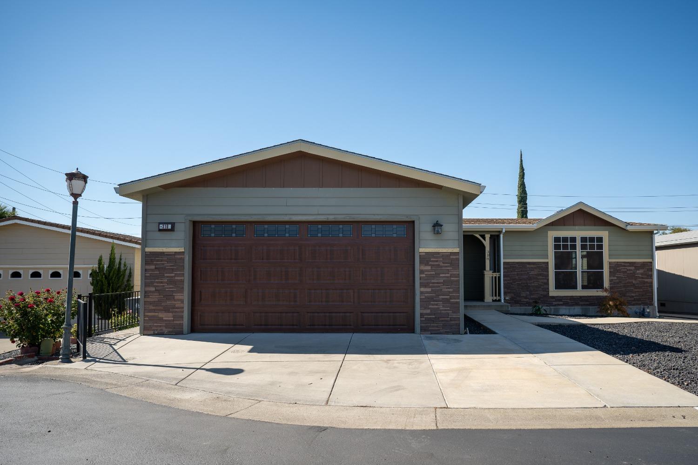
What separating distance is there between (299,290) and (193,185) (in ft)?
11.6

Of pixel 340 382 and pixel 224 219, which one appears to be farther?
pixel 224 219

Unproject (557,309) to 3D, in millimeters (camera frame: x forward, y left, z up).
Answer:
(16766, -7408, -2740)

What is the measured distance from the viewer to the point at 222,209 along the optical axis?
1113cm

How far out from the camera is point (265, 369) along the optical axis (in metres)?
7.83

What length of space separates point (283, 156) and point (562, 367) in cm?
719

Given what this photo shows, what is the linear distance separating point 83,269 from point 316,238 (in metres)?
11.1

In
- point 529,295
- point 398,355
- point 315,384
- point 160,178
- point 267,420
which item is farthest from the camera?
point 529,295

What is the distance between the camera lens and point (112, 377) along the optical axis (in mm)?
7504

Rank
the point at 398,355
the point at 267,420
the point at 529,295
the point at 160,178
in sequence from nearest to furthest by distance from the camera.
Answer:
the point at 267,420 → the point at 398,355 → the point at 160,178 → the point at 529,295

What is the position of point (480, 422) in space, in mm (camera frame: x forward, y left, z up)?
(5453, -1526, -2200)

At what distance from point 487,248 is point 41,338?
1370cm

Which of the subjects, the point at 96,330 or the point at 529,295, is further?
the point at 529,295

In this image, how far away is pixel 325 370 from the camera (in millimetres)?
7770

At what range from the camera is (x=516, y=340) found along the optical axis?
10148mm

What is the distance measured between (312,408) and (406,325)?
5353mm

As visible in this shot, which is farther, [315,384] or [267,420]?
[315,384]

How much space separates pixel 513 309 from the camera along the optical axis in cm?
1670

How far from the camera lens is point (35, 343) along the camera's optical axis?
9.30 metres

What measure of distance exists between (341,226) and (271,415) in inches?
235

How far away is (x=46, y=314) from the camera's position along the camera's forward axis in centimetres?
924

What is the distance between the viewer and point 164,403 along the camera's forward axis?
6.19 m

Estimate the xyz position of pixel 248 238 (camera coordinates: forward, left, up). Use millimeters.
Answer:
(11188, 2392, -149)
